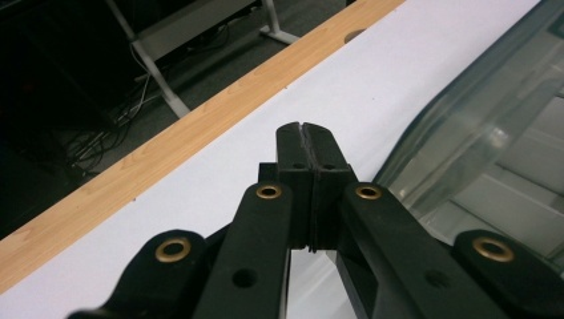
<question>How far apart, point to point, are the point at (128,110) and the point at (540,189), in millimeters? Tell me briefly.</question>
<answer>Measured in 3D, the distance from the point at (128,110) to the point at (540,189) is 1890mm.</answer>
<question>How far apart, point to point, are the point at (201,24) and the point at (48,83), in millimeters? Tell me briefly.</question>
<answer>Measured in 3D, the distance from the point at (201,24) to the point at (48,83) is 788mm.</answer>
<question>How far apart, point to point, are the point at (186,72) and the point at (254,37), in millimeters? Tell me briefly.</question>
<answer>Measured in 3D, the distance from the point at (186,72) to the point at (254,37) is 506mm.</answer>
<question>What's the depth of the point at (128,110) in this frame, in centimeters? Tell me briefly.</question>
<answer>Along the camera's viewing axis, the point at (128,110) is 170.7cm out.</answer>
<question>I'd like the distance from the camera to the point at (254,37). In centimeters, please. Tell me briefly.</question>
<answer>From the viewpoint of this photo, the point at (254,37) is 193.3cm away.</answer>
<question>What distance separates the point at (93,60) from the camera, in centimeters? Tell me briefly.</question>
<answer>The distance from the camera to the point at (93,60) is 147.6cm.</answer>
